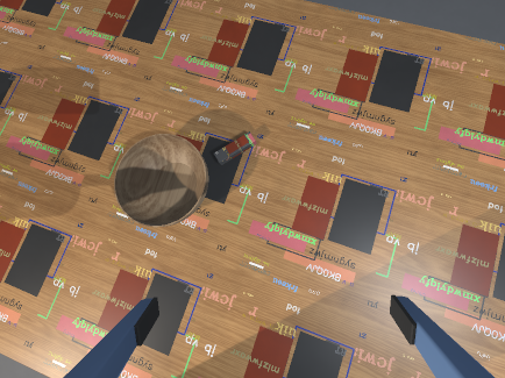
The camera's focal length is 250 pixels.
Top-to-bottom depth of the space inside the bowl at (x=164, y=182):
43 millimetres
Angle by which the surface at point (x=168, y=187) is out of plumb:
90°
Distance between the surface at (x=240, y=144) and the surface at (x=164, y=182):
116 millimetres
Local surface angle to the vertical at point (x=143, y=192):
50°
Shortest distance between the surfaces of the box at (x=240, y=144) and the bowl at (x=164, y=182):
17 millimetres
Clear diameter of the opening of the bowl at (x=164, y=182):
111 millimetres
